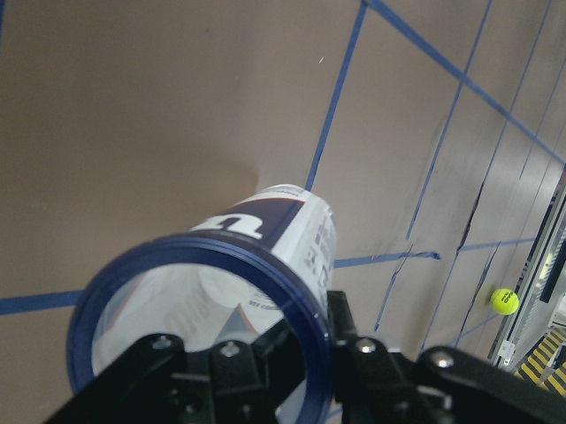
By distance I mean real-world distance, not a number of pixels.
straight-line distance the spot at pixel (202, 156) to the spot at pixel (401, 267) = 38.7 centimeters
the spot at pixel (172, 325) depth = 17.7 centimeters
the spot at pixel (401, 267) depth = 57.4 centimeters
the spot at pixel (202, 156) depth from viewpoint = 27.0 centimeters
